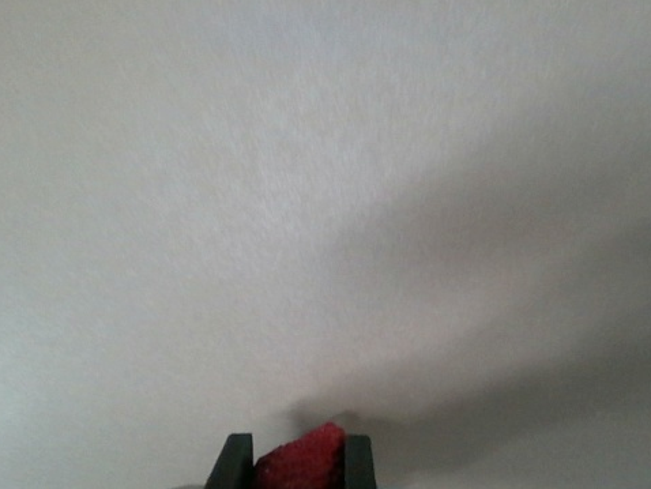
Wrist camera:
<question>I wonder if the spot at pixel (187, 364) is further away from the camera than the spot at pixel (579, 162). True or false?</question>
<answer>true</answer>
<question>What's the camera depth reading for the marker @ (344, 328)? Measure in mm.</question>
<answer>I don't see a marker.</answer>
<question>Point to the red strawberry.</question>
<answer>(298, 485)</answer>
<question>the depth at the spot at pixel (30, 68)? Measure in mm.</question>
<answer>182 mm</answer>
